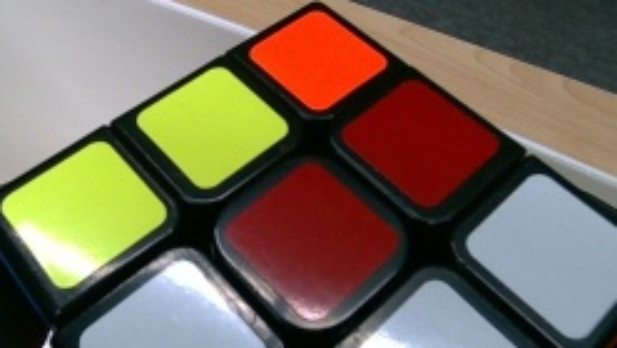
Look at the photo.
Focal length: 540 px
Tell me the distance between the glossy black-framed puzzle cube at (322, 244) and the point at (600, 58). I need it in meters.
1.280 meters

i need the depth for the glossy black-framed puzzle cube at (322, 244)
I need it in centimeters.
7.0 centimeters

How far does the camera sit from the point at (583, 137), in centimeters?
30.3 centimeters

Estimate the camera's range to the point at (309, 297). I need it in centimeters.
6.6 centimeters

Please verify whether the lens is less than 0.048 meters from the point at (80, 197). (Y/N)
N

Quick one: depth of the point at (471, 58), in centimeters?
31.6 centimeters

